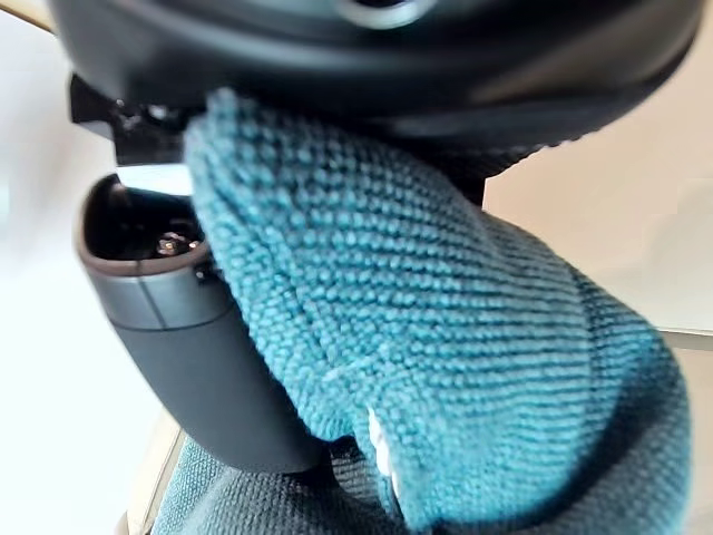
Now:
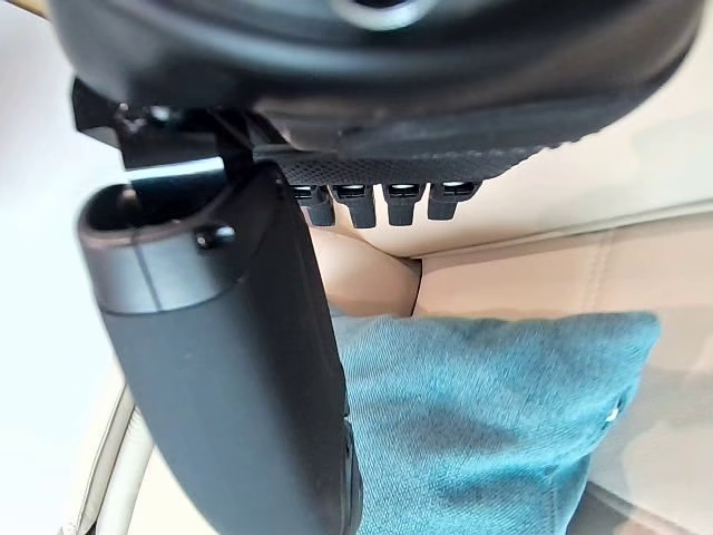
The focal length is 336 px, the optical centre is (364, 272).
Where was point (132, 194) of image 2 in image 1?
on the gripper
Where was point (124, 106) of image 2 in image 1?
on the gripper
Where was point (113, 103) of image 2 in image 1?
on the gripper
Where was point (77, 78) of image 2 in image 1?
on the gripper
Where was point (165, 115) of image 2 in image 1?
on the gripper
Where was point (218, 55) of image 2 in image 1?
on the gripper
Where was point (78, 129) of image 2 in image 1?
on the gripper
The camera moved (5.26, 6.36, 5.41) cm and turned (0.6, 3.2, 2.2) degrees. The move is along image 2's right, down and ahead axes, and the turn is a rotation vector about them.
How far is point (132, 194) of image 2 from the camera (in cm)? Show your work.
Match in image 1: it moves with the camera, so can't triangulate
Depth ≈ 5.7 cm
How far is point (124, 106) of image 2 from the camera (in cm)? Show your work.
Match in image 1: it moves with the camera, so can't triangulate
Depth ≈ 5.2 cm
